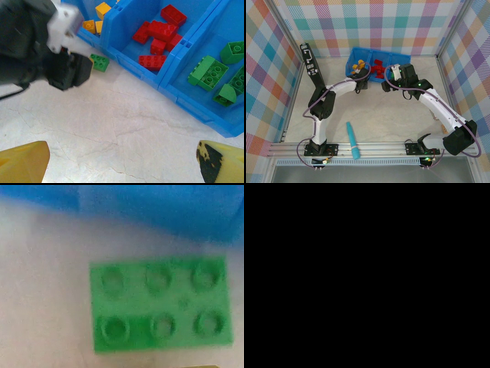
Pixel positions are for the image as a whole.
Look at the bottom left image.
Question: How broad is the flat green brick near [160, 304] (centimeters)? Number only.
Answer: 3.2

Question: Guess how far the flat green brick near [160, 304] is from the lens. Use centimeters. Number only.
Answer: 12.6

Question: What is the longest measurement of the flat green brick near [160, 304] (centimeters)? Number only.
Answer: 4.9

